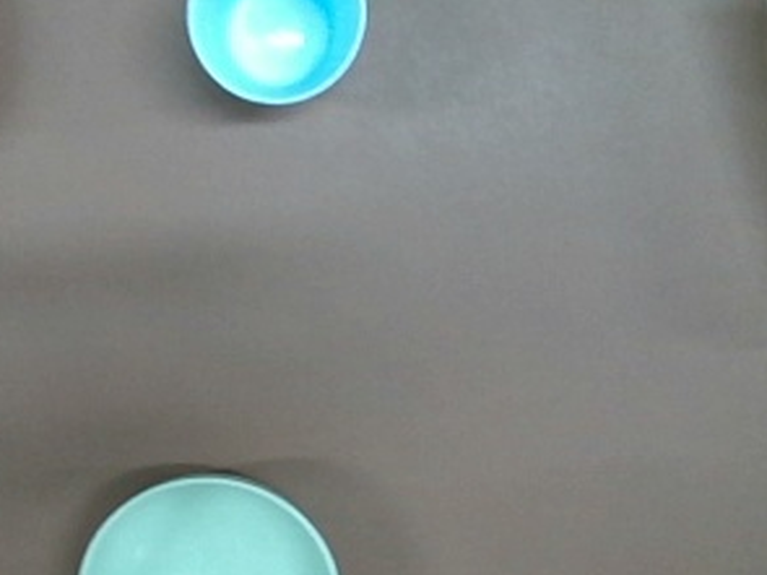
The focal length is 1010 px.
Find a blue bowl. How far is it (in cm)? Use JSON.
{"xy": [274, 6], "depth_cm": 50.0}
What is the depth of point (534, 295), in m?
0.527
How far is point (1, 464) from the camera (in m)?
0.561
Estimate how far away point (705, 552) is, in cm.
54.9
